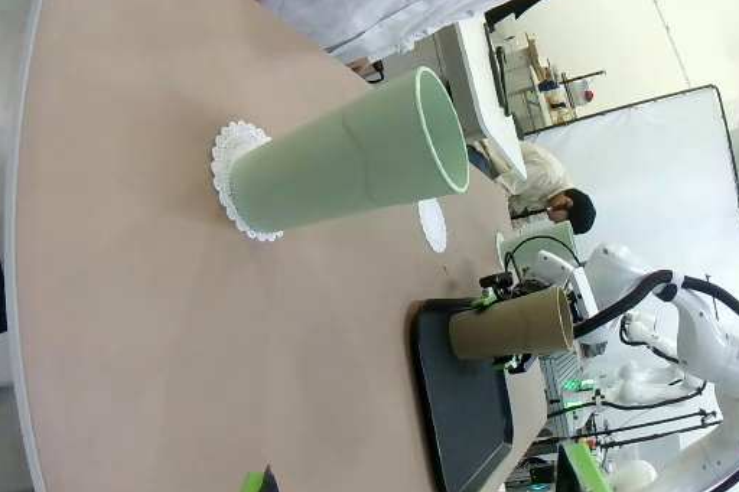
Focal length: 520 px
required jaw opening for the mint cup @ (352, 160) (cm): 7
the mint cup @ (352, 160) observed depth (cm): 32
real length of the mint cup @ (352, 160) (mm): 173
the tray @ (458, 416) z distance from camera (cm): 67
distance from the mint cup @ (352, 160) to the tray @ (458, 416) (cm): 45
